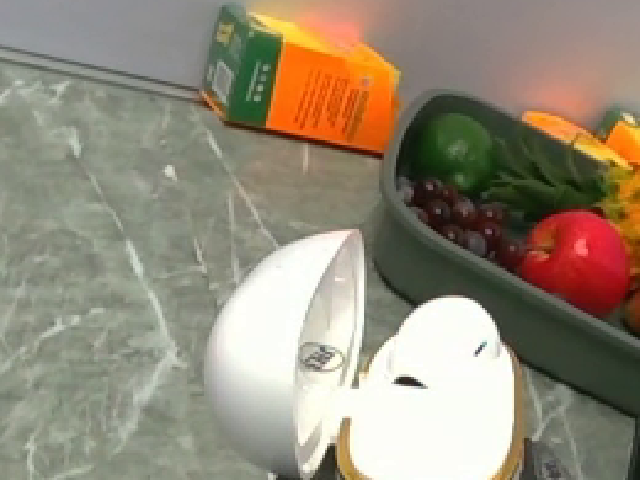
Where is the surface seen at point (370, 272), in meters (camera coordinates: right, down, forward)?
(0.035, 0.022, 0.647)

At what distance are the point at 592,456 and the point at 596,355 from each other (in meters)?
0.066

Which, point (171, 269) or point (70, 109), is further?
point (70, 109)

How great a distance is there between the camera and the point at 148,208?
615mm

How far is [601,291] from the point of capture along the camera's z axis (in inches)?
25.30

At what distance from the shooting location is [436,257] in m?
0.597

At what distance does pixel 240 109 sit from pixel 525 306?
261mm

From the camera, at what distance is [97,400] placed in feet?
1.556

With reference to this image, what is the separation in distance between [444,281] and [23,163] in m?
0.258

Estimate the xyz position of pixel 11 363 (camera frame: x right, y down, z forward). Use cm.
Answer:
(-14.2, 5.9, 47.5)

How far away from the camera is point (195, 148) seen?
27.19 inches

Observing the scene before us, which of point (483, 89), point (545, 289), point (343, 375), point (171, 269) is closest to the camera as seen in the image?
point (343, 375)

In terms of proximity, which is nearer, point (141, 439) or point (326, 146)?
point (141, 439)

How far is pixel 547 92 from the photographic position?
881 millimetres

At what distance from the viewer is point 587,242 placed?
0.646m

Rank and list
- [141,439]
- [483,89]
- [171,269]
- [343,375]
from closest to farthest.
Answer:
[343,375] < [141,439] < [171,269] < [483,89]

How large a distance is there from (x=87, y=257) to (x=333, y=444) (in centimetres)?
44.7

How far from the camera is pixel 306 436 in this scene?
4.84 inches

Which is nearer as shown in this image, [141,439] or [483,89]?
[141,439]

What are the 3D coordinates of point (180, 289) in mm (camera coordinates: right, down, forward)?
(-76, 29, 564)

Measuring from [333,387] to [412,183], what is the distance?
0.547 m

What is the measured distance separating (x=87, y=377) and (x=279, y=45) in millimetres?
316

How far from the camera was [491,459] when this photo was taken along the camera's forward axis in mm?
112
